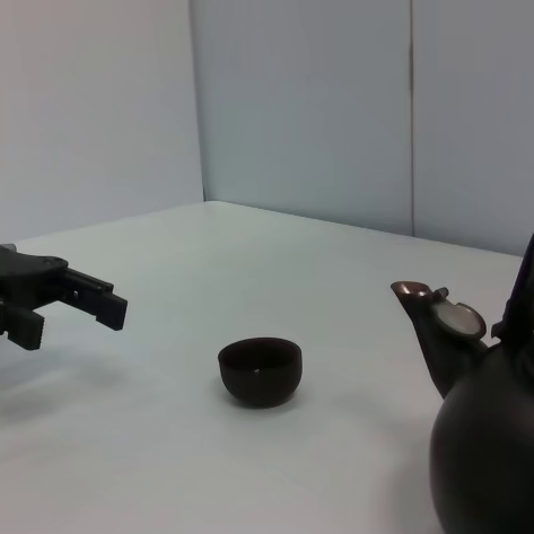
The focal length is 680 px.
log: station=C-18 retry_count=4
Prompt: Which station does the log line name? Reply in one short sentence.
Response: The log line names station C-18.

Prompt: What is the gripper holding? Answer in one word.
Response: Nothing

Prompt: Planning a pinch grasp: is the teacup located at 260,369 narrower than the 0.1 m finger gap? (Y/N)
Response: Y

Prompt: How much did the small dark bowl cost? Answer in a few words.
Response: Can't tell from the photo.

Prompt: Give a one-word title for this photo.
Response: Tabletop

